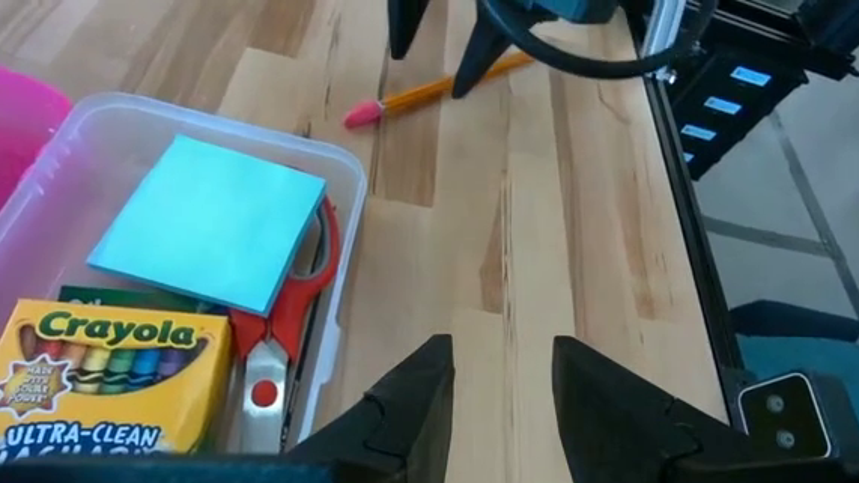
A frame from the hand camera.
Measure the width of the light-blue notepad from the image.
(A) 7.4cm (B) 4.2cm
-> (A)
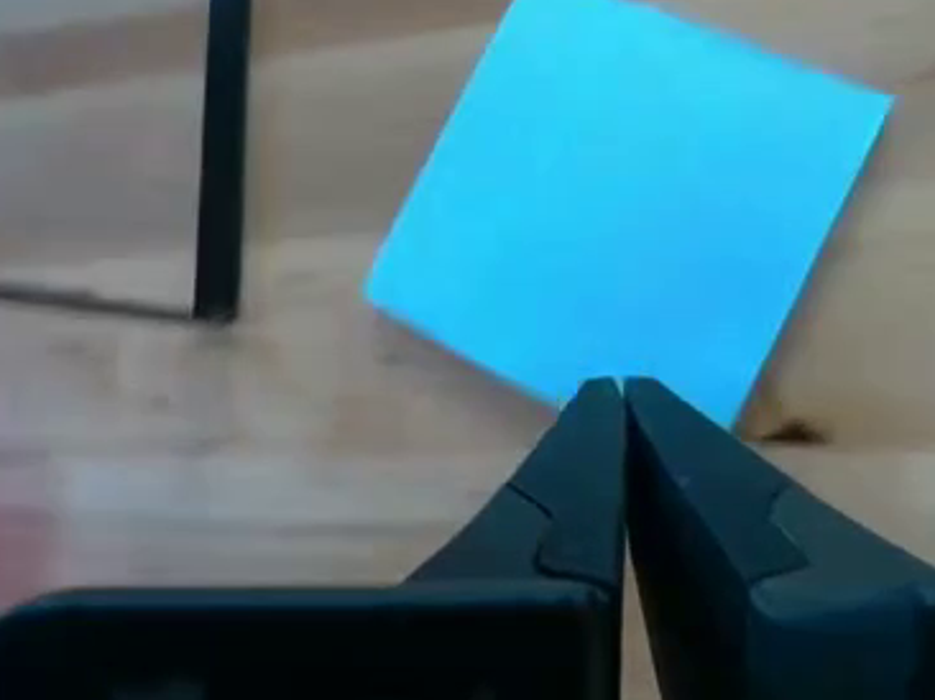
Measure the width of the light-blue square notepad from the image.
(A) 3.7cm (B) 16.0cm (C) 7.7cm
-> (C)
